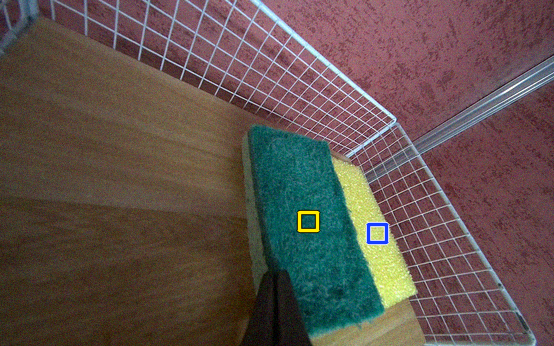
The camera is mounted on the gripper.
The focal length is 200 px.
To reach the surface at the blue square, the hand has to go right.
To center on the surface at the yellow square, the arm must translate right.
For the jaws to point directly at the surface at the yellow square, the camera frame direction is up.
